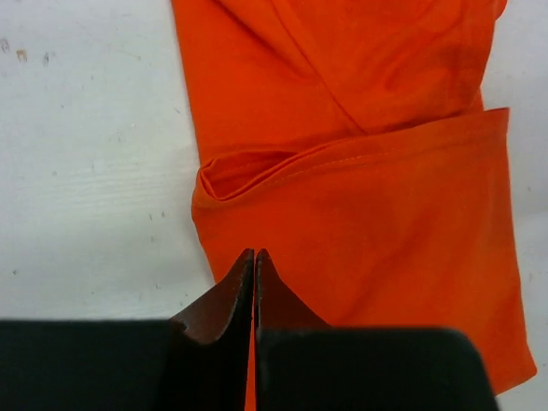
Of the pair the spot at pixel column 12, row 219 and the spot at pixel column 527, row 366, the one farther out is the spot at pixel column 527, row 366.
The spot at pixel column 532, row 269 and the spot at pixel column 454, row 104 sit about 5.5 inches from each other.
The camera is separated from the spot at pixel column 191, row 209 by 8.5 inches.
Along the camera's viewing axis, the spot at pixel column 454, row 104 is 9.4 inches out.
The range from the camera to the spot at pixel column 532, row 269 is 10.6 inches.
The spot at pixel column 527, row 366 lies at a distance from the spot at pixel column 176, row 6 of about 13.4 inches.
